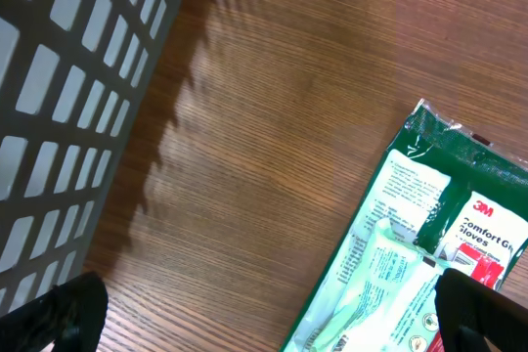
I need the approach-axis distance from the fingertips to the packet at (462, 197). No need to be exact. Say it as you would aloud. Six inches.
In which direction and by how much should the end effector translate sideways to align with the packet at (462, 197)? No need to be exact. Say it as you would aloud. Six inches to the right.
